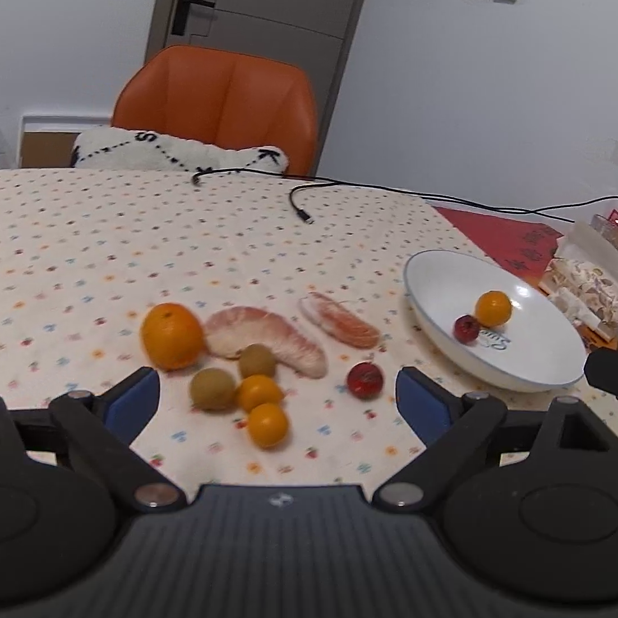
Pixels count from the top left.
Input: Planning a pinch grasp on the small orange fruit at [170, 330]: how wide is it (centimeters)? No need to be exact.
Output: I'd estimate 4 centimeters.
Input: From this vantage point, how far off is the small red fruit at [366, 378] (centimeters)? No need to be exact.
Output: The depth is 27 centimeters.
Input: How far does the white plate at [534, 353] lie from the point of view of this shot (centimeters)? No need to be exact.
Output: Around 36 centimeters.
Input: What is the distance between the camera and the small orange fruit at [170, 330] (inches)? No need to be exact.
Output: That's 10 inches.
